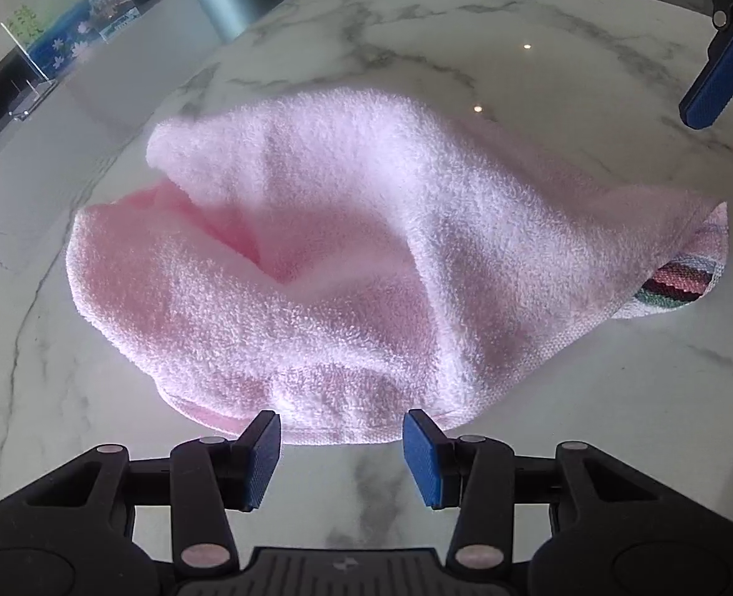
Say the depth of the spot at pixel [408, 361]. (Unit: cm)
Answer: 19cm
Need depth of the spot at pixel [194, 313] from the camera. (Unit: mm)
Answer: 186mm
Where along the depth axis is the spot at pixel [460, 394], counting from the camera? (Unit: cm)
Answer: 18cm
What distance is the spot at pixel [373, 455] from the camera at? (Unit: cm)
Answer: 20cm
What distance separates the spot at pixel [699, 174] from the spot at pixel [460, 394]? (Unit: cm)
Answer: 22cm
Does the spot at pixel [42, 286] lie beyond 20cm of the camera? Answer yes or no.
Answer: yes
